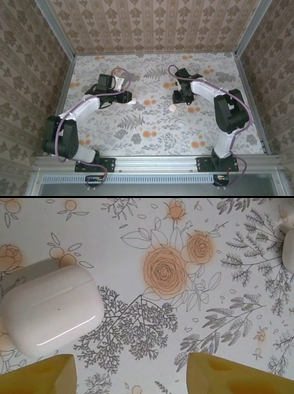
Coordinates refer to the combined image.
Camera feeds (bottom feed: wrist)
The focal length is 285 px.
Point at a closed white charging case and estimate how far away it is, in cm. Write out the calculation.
Location: (53, 309)
Endpoints: (8, 332), (96, 288)
Size in pixels = √((96 - 8)² + (332 - 288)²) = 98 px
True size ≈ 5.7 cm
Distance = focal length · true size / size in pixels = 285 · 5.7 / 98 = 16.6 cm
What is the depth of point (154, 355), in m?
0.210
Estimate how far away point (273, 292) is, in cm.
27.0
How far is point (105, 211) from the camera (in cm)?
21.6
